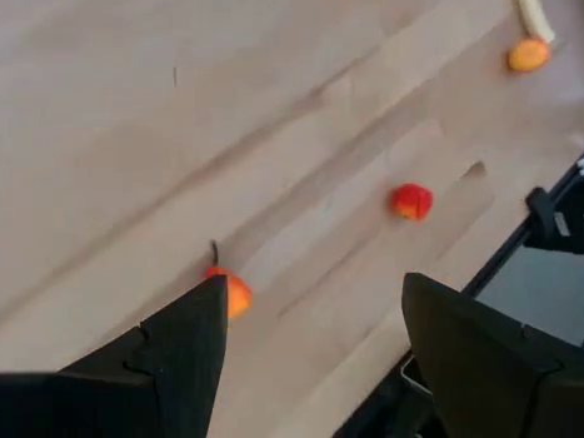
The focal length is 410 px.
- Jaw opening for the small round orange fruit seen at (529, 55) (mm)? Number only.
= 39
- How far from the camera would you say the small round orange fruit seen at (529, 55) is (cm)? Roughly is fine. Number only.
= 37
